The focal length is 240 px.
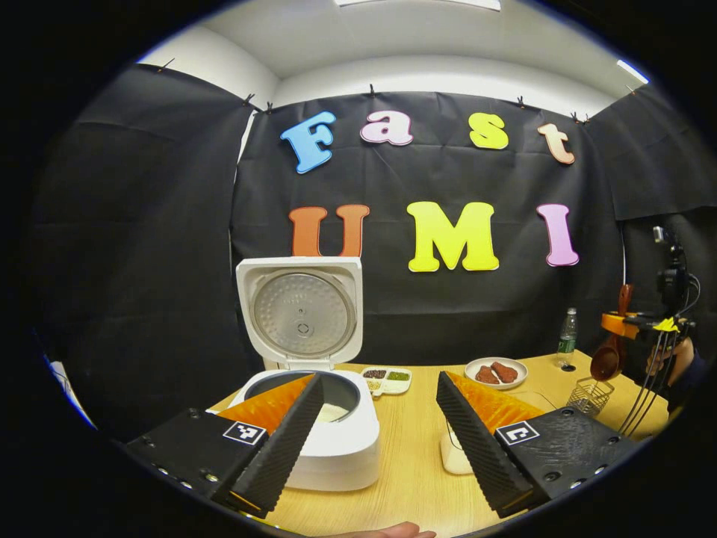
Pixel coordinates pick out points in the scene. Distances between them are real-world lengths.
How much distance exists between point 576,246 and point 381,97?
1.270 meters

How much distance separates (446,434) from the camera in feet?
1.132

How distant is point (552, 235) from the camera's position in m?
0.746

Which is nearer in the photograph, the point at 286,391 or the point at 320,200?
the point at 286,391

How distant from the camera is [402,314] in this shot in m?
0.861

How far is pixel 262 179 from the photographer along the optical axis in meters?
0.988

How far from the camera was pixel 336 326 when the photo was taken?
1.465 feet

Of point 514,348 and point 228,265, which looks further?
point 228,265

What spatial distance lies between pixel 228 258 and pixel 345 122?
89.3 cm

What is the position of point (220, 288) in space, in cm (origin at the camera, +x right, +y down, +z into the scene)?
(-59.3, 9.1, 89.6)

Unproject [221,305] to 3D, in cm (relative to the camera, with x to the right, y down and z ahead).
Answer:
(-58.9, 16.8, 88.5)

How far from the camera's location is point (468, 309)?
816 mm

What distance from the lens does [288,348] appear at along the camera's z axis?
445 mm

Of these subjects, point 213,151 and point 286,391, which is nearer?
point 286,391

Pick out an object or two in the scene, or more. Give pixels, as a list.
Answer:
- white rice cooker [324, 419]
- wire chopstick holder [589, 396]
- table [404, 477]
- glossy brown wooden spoon [610, 359]

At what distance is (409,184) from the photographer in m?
0.889

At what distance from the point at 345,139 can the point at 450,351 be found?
112.9 centimetres

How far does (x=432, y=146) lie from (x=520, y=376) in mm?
1054
